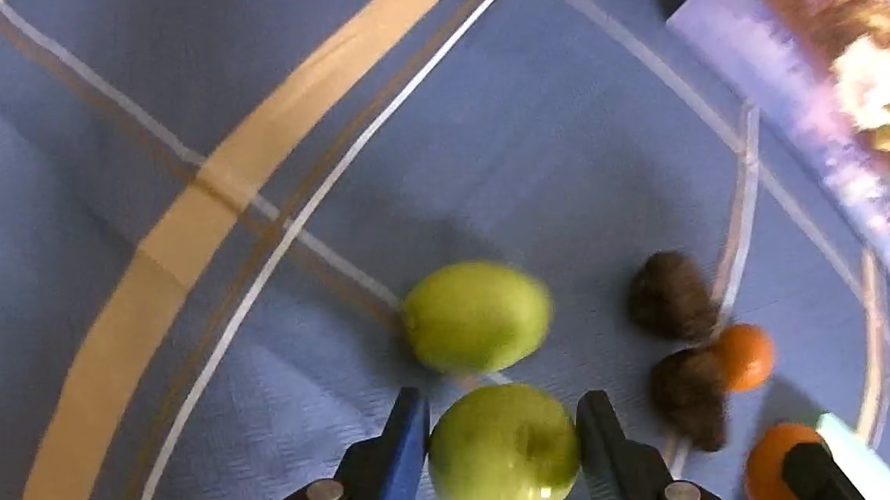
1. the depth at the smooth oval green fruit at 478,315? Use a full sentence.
In this image, the depth of the smooth oval green fruit at 478,315 is roughly 15.0 centimeters.
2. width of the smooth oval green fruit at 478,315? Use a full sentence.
The width across the smooth oval green fruit at 478,315 works out to 3.6 centimeters.
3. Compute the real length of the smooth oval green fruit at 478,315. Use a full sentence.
Taking its longest dimension, the smooth oval green fruit at 478,315 measures about 5.1 centimeters.
